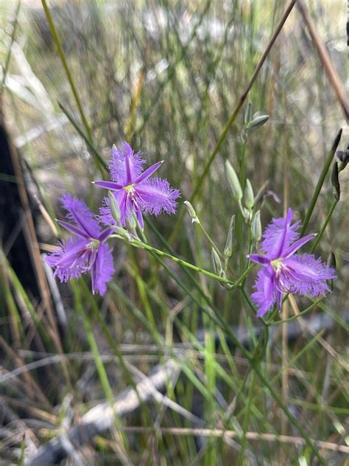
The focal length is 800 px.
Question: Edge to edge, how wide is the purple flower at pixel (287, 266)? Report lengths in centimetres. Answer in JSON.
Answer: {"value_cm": 3.0}

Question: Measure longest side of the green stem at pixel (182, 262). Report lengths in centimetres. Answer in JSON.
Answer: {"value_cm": 4.1}

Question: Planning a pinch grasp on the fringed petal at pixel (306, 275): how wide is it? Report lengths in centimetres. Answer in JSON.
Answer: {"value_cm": 1.2}

